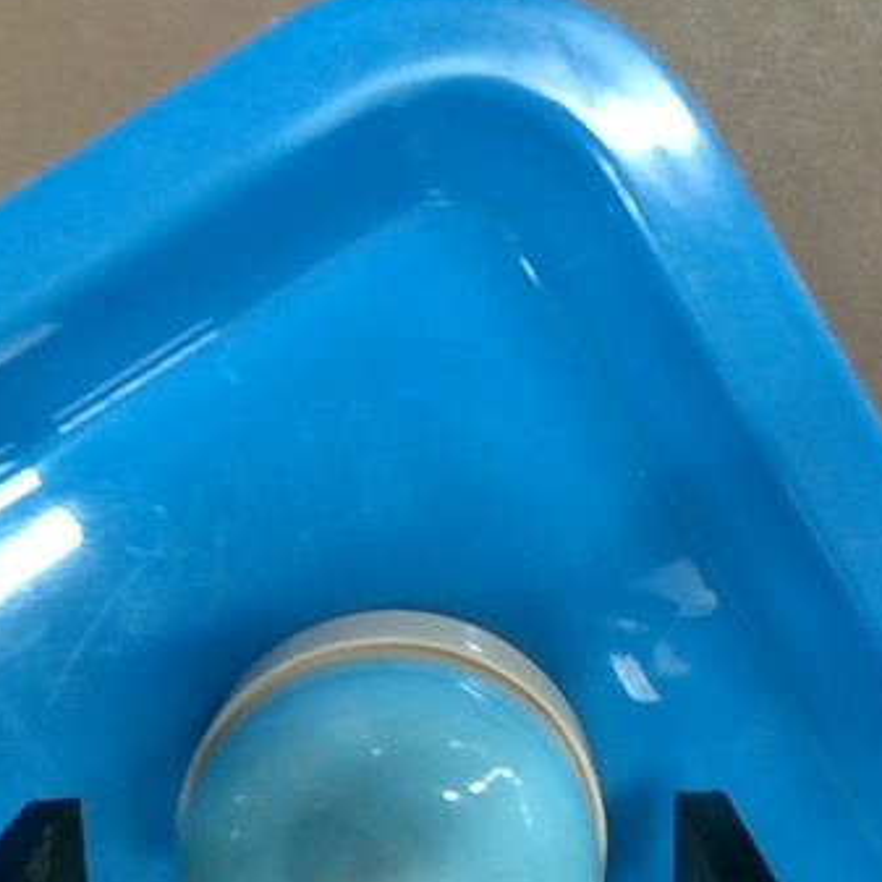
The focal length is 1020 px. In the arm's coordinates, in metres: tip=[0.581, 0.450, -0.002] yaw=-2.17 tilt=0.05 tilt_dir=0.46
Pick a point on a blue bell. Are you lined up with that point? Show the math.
Blue bell: pixel (388, 823)
Going straight down, the gripper lands at: (379, 815)
Error right in the image ≈ 0.005 m
Error up in the image ≈ 0.017 m
Image right, in the arm's axes = (cos(yaw), sin(yaw)) = (cos(-2.17), sin(-2.17)) = (-0.564, -0.826)
Image up, in the arm's axes = (-sin(yaw), cos(yaw)) = (0.826, -0.564)
Move = error right * image right + error up * image up = 0.005 * (-0.564, -0.826) + 0.017 * (0.826, -0.564) = (0.011, -0.014) m
Goal = tip + move = (0.581, 0.450) + (0.011, -0.014) = (0.592, 0.436) m
Distance to move = sqrt(0.011^2 + (-0.014)^2) = 0.018 m
Lined up (within 0.02 m)? 0.018 < 0.02, so yes
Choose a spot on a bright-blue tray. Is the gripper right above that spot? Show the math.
Bright-blue tray: pixel (859, 522)
Going straight down, the gripper lands at: (379, 815)
Error right in the image ≈ 0.064 m
Error up in the image ≈ 0.053 m
Image right, in the arm's axes = (cos(yaw), sin(yaw)) = (cos(-2.17), sin(-2.17)) = (-0.564, -0.826)
Image up, in the arm's axes = (-sin(yaw), cos(yaw)) = (0.826, -0.564)
Move = error right * image right + error up * image up = 0.064 * (-0.564, -0.826) + 0.053 * (0.826, -0.564) = (0.008, -0.083) m
Goal = tip + move = (0.581, 0.450) + (0.008, -0.083) = (0.589, 0.367) m
Distance to move = sqrt(0.008^2 + (-0.083)^2) = 0.083 m
Lined up (within 0.02 m)? 0.083 >= 0.02, so no
